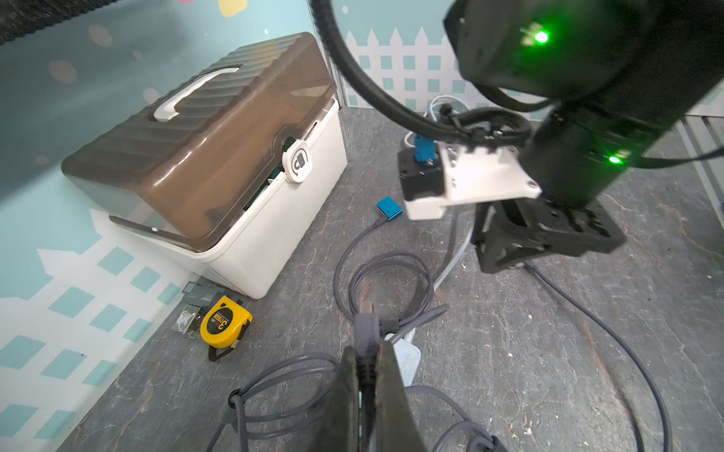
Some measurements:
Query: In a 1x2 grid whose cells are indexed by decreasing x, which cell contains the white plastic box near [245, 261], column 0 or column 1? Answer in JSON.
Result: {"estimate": "column 1"}
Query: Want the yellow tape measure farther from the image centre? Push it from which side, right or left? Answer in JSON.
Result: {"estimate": "right"}
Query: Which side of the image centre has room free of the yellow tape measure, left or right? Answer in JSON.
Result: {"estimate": "right"}
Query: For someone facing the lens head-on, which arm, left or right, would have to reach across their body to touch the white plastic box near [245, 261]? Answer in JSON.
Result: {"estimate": "left"}
